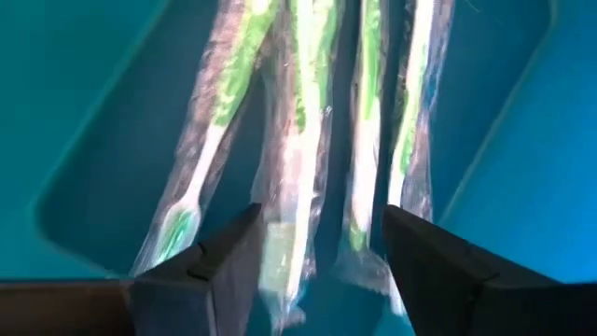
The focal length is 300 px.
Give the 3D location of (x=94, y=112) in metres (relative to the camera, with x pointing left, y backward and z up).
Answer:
(0.084, -0.126, 0.023)

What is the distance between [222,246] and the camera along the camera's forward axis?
71 millimetres

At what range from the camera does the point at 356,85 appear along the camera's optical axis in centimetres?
13.9

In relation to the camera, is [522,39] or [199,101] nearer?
[199,101]

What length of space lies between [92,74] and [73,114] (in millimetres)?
18

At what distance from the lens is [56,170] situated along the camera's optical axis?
0.405ft

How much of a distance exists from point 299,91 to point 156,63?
0.207ft

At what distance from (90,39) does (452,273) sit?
15.3 centimetres

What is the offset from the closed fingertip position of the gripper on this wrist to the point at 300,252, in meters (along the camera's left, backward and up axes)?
(0.009, -0.015, -0.016)

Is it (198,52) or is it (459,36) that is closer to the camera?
(198,52)

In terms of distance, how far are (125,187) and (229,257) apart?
8.7 cm

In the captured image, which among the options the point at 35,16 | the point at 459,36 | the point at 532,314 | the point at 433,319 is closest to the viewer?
the point at 532,314

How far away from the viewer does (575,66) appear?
14.2cm

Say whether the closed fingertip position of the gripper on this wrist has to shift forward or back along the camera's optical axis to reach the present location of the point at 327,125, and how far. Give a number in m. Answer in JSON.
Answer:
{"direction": "forward", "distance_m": 0.030}

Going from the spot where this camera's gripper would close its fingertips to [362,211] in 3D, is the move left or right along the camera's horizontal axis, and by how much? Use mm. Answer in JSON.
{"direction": "right", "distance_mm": 19}

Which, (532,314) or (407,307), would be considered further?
(407,307)

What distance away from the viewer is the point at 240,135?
0.446 feet

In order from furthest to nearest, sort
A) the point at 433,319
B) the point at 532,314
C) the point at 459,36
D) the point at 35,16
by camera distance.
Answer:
the point at 459,36
the point at 35,16
the point at 433,319
the point at 532,314

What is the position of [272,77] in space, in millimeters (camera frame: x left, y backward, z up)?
(10, -134, 40)

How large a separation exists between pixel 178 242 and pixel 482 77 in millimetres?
170

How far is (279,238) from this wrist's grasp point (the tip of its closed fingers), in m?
0.026

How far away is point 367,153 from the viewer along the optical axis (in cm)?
13.5

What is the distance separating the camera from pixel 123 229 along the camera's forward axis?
0.428 feet

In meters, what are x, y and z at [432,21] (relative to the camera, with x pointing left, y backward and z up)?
(-0.064, -0.142, 0.069)

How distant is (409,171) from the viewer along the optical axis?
0.143 m

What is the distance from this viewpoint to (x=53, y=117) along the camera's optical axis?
0.122 meters

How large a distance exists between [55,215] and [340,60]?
0.140 m
